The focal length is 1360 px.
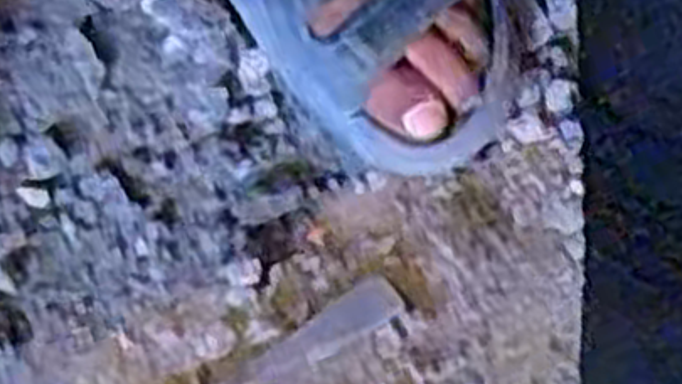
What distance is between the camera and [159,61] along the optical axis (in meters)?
0.69

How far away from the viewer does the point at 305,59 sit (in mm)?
649

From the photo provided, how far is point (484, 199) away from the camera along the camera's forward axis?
0.67 metres

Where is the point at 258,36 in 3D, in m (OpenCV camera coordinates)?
(-0.041, -0.077, 0.675)

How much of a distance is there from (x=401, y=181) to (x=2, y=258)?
19.5 cm

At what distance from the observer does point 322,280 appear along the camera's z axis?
25.52 inches

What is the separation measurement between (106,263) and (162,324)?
4.1 centimetres

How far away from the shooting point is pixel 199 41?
684mm

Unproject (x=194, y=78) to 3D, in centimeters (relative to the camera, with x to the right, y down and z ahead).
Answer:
(-7.3, -5.7, 68.2)

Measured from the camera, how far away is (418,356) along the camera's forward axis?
636 mm

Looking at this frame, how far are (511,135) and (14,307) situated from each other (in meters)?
0.25

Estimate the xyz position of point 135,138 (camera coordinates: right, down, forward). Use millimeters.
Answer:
(-101, -26, 680)

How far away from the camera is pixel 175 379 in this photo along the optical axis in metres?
0.64

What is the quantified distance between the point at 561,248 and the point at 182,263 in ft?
0.60

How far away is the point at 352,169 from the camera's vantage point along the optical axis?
666 millimetres

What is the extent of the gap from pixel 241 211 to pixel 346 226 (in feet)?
0.17

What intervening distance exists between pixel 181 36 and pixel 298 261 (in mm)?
131

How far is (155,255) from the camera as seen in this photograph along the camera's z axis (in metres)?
0.66
